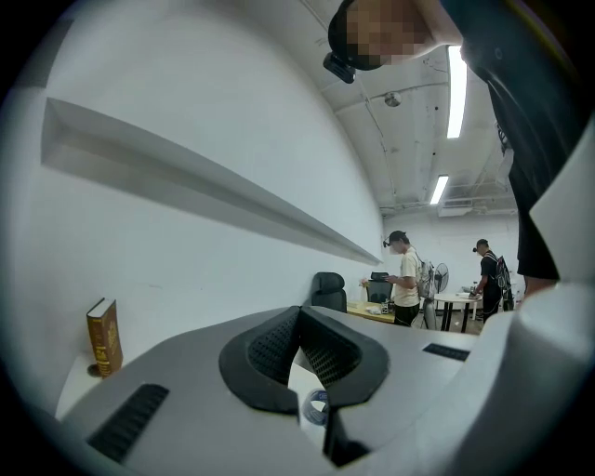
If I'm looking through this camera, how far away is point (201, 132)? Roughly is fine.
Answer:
around 33 cm
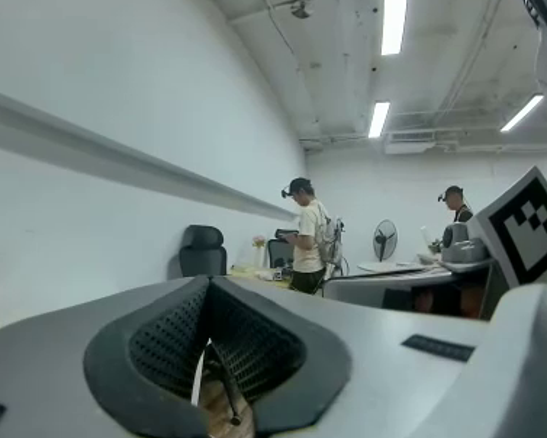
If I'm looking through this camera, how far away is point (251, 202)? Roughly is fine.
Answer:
around 256 cm
